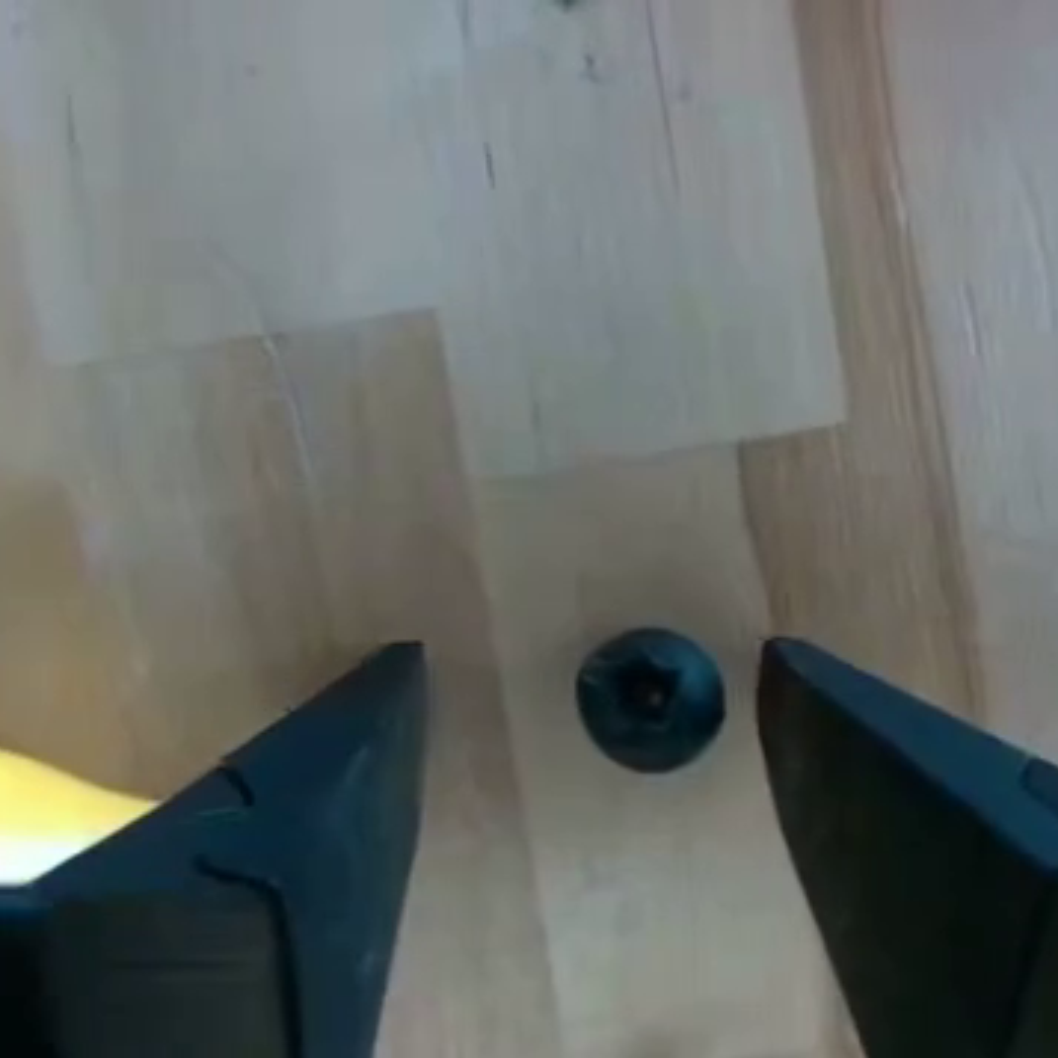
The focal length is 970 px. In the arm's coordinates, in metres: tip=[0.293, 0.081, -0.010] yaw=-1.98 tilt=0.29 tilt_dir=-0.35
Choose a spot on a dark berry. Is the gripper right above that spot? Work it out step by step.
Dark berry: at (650, 703)
Spot straight below the gripper: (614, 694)
Offset right in the image ~ 0.004 m
Offset up in the image ~ -0.001 m
Image right, in the arm's axes = (cos(yaw), sin(yaw)) = (cos(-1.98), sin(-1.98)) = (-0.398, -0.917)
Image up, in the arm's axes = (-sin(yaw), cos(yaw)) = (0.917, -0.398)
Move = offset right * image right + offset up * image up = 0.004 * (-0.398, -0.917) + (-0.001) * (0.917, -0.398) = (-0.003, -0.003) m
Goal = tip + move = (0.293, 0.081) + (-0.003, -0.003) = (0.290, 0.078) m
Distance to move = sqrt((-0.003)**2 + (-0.003)**2) = 0.004 m
Lined up (within 0.02 m)? 0.004 < 0.02, so yes
